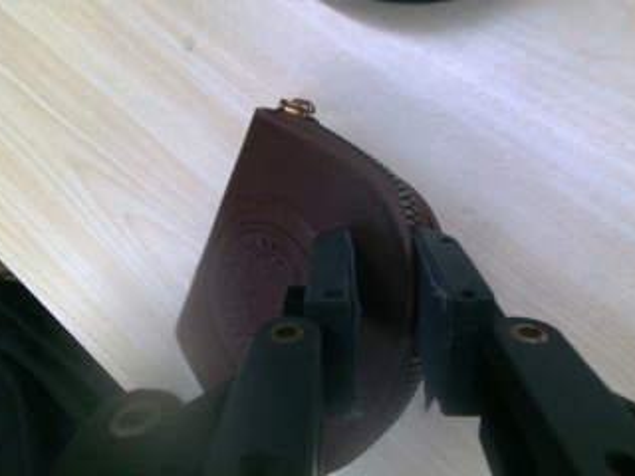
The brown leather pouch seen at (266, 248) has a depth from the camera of 141 mm.
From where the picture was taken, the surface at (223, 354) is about 163 mm away.
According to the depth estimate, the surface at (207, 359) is 168 mm from the camera.
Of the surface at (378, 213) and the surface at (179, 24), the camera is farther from the surface at (179, 24).
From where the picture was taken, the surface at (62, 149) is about 216 mm away.
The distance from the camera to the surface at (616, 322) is 139 mm.
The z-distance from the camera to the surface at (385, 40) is 158 mm.
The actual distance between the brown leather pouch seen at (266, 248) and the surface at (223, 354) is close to 49 mm.
